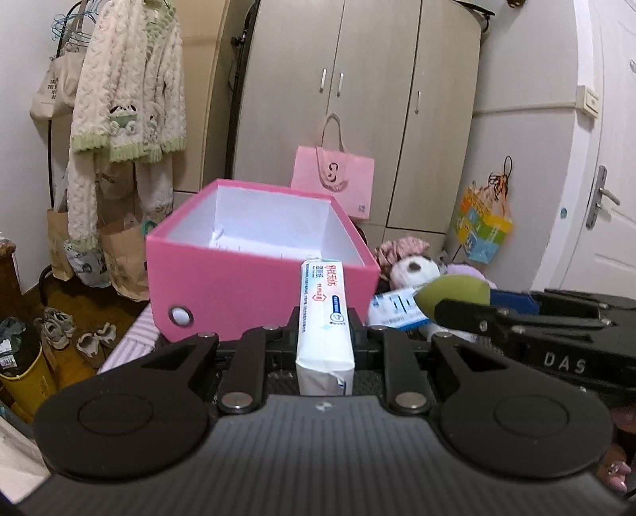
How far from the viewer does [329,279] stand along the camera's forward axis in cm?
14.1

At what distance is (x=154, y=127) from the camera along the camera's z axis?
3.127ft

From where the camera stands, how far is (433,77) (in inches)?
43.73

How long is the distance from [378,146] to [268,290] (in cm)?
110.7

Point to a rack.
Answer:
[49,142]

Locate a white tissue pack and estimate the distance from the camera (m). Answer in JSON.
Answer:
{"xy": [324, 318], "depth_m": 0.116}

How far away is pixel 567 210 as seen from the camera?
69.7 centimetres

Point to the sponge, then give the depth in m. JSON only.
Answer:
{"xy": [453, 296], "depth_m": 0.181}

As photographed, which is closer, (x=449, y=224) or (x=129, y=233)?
(x=129, y=233)

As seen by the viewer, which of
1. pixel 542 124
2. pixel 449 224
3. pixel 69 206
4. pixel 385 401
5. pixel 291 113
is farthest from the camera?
pixel 449 224

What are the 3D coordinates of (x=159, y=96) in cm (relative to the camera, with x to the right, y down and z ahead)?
(-63.6, -58.7, 93.5)

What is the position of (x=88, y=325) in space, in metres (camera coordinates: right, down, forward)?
(-1.047, 0.359, 0.997)

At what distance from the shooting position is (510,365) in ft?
0.211

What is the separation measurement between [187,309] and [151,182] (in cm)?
112.8

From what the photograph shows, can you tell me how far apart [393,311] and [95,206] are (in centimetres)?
99.5

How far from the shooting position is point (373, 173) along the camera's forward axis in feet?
3.747

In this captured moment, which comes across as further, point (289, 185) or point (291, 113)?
point (289, 185)

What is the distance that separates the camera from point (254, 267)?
23.4cm

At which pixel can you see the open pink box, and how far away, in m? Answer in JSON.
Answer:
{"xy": [254, 286], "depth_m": 0.241}

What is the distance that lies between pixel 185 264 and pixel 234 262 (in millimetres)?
43

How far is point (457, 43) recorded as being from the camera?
1050 millimetres
